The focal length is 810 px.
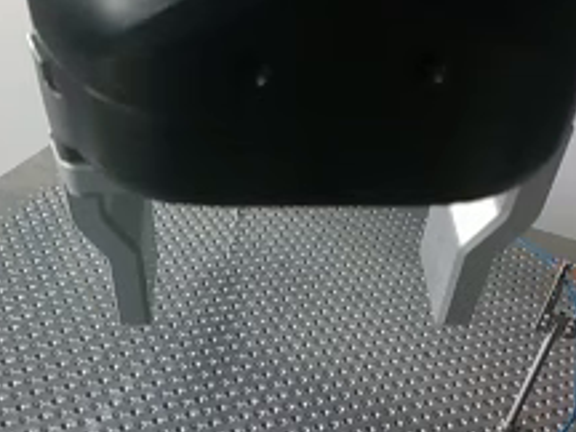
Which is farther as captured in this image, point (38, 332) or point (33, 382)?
point (38, 332)

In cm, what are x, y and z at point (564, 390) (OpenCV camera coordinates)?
(25.8, 16.4, 77.2)

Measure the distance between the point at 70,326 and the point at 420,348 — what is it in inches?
13.08

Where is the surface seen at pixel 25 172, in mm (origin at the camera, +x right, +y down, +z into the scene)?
(-306, -52, 932)

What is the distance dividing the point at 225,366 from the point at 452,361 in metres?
0.22

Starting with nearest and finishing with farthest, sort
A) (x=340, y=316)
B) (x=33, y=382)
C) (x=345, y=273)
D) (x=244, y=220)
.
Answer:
(x=33, y=382) < (x=340, y=316) < (x=345, y=273) < (x=244, y=220)

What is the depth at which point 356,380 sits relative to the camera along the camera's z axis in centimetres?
72.5

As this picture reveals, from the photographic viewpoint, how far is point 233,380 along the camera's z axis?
692 millimetres

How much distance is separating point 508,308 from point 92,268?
1.442 ft

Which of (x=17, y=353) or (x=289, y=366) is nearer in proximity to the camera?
(x=17, y=353)

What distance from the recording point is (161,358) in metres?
0.70

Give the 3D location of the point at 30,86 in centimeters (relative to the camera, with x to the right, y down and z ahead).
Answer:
(-54.6, -27.5, 171.5)

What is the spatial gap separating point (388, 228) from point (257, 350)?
0.31 meters

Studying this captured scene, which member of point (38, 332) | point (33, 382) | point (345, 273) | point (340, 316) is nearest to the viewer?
point (33, 382)

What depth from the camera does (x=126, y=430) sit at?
615mm

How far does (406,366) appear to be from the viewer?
0.76 m

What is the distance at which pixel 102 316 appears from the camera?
731 millimetres

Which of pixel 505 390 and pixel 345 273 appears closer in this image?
pixel 505 390

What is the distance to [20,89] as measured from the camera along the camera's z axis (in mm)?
1725

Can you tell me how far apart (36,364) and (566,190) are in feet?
3.64

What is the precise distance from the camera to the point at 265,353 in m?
0.73

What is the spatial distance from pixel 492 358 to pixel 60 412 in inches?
16.33

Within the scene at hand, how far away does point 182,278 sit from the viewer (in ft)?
2.65
